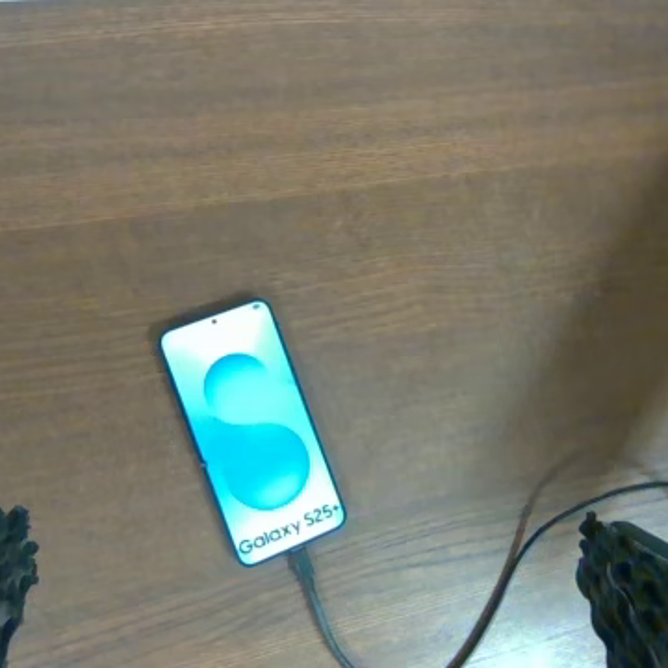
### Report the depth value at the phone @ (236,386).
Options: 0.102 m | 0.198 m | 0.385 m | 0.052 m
0.385 m

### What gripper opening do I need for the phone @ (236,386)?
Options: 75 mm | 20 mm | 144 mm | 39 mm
75 mm

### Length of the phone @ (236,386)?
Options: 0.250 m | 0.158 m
0.158 m

